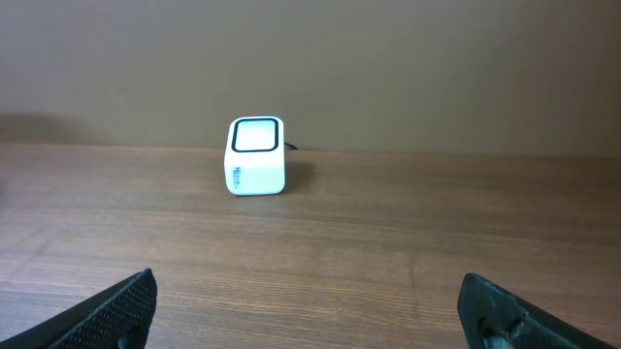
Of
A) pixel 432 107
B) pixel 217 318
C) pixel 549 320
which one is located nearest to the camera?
pixel 549 320

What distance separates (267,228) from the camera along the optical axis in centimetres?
41.2

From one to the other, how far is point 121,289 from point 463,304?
95mm

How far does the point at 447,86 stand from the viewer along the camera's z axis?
550 millimetres

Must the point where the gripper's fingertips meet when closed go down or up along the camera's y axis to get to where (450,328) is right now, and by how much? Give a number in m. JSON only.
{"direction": "down", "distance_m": 0.102}

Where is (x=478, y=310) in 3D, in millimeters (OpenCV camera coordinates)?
(46, 37, 84)

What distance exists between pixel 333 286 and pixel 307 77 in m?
0.38

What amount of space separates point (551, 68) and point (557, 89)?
0.134 feet

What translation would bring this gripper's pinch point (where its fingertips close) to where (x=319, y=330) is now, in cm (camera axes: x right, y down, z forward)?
(1.1, 10.4, 18.4)

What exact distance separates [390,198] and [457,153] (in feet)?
0.73

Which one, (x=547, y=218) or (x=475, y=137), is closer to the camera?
(x=547, y=218)

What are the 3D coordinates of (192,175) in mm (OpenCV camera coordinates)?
(-201, 4, 551)

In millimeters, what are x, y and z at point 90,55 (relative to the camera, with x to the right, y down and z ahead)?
(-416, -227, 598)

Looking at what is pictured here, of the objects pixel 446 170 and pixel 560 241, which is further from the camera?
pixel 446 170

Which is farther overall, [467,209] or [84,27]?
[84,27]

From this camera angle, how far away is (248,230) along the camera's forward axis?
16.08 inches

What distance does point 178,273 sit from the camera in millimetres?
342

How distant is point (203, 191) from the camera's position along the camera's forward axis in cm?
50.1

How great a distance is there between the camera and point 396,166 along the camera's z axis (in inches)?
22.12

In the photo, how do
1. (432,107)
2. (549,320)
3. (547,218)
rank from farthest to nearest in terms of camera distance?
(432,107), (547,218), (549,320)

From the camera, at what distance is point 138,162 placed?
0.61 meters

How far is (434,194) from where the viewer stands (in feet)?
1.56

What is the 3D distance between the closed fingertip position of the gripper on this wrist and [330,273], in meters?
0.26

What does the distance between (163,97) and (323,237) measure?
0.45 metres

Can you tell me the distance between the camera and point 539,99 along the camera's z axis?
54.2 centimetres

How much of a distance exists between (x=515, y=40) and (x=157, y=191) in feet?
2.06

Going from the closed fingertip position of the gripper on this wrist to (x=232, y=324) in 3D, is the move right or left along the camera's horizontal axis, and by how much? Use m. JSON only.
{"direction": "left", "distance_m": 0.068}
